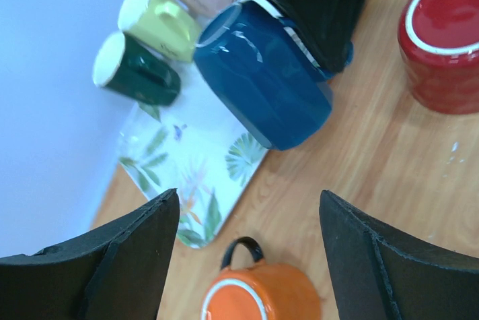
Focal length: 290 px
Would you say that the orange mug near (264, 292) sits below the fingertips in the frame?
yep
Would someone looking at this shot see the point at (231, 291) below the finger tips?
yep
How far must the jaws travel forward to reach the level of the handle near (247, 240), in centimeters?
5.3
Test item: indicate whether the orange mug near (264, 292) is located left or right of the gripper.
right
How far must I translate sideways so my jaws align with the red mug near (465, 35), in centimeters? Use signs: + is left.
-14.3
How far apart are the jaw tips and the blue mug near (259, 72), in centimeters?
9.6
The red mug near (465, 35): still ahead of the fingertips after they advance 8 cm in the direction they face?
yep
